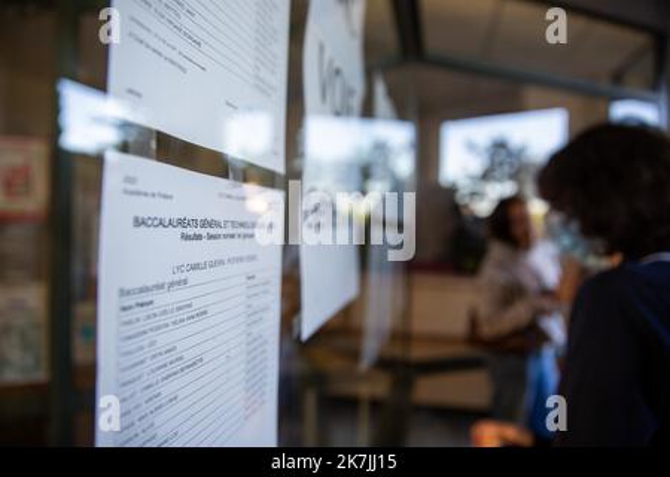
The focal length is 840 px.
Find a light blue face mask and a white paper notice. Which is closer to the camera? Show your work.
Light blue face mask: at (573, 240), depth: about 152.7 cm
White paper notice: at (185, 307), depth: about 72.0 cm
Compare the depths: 72.0 < 152.7
Closer to the camera: white paper notice
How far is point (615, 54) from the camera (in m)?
1.610
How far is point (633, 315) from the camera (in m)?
0.829
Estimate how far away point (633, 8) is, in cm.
150.9
